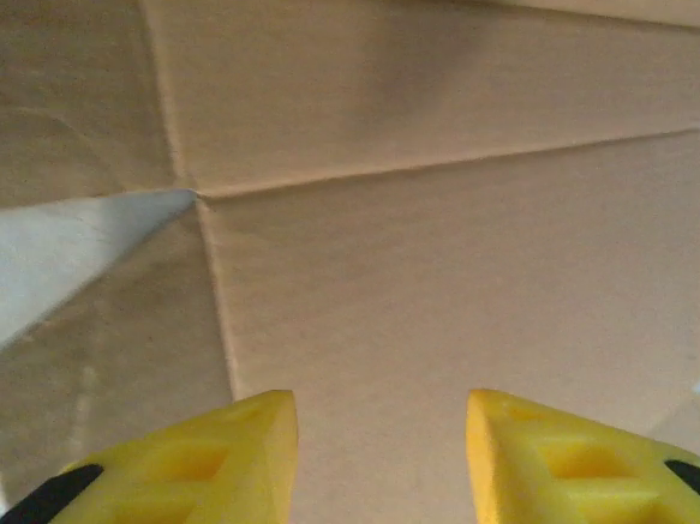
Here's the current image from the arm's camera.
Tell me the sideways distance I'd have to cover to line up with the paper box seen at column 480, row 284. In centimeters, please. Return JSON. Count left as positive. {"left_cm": -3.6}
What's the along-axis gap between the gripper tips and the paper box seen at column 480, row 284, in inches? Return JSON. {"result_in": 3.0}
